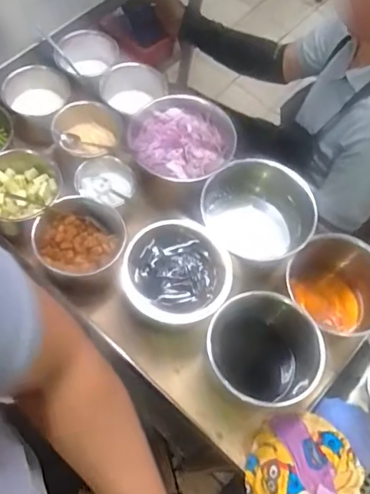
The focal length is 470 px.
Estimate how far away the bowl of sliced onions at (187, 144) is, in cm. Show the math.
Edge pixels: (126, 139), (236, 139)
Actual span ~ 19.0 cm
Apparent span = 236 - 126 = 110 px
Distance from the camera = focal length * actual span / apparent span = 470 * 19.0 / 110 = 81.2 cm
